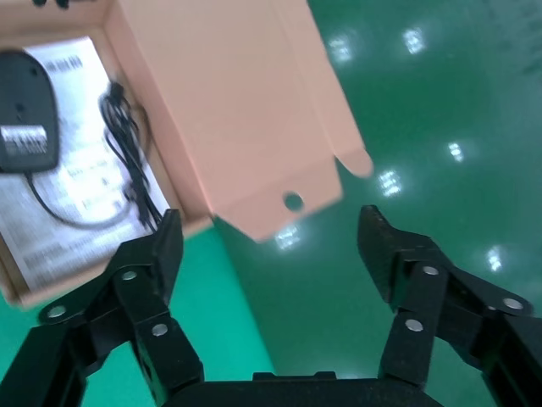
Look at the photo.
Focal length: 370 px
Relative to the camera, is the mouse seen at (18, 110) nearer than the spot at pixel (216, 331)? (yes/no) Yes.
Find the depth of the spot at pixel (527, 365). 8.6 cm.
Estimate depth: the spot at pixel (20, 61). 31.9 cm.
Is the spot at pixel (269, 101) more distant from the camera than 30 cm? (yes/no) Yes.
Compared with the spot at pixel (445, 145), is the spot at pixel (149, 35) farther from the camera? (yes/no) No.
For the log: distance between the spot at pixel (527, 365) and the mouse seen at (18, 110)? 38.1 cm.
